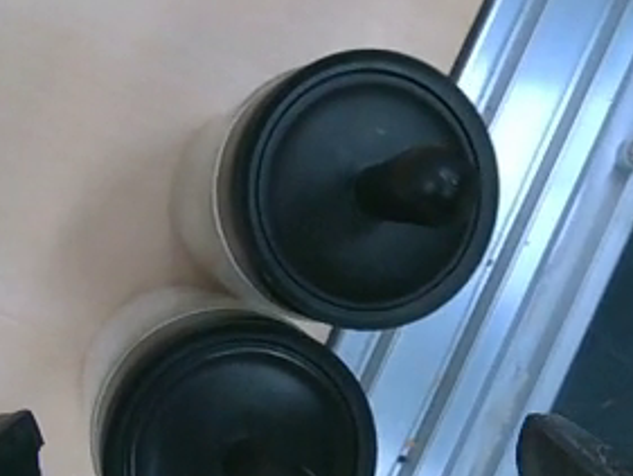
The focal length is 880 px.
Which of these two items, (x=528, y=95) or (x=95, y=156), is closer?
(x=95, y=156)

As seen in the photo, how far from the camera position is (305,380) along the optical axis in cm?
19.0

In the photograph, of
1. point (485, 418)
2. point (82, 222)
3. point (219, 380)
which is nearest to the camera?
point (219, 380)

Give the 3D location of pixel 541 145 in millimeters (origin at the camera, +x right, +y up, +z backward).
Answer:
(82, 33, -328)

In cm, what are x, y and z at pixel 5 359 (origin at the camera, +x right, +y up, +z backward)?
(-9.9, -3.9, -27.6)

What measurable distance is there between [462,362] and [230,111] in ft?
0.398

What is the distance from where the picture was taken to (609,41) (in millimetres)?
334

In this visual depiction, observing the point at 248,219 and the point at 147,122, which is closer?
the point at 248,219

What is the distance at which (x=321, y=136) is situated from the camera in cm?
19.1

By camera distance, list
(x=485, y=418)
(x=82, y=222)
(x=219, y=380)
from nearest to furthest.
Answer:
(x=219, y=380) < (x=82, y=222) < (x=485, y=418)

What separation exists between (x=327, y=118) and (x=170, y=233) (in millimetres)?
114

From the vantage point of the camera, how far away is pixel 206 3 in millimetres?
293

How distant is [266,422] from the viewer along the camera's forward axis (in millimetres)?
187

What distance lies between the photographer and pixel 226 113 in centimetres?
29.4

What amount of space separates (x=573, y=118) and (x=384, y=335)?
10.7cm

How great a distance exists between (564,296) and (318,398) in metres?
0.169

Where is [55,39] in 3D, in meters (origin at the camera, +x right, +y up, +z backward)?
(-0.081, 0.061, -0.280)

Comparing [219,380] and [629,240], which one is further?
[629,240]

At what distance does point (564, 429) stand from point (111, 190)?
0.622ft

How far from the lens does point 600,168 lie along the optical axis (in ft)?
1.097

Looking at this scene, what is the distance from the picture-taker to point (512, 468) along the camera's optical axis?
1.072 ft

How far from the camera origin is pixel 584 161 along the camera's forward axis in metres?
0.333
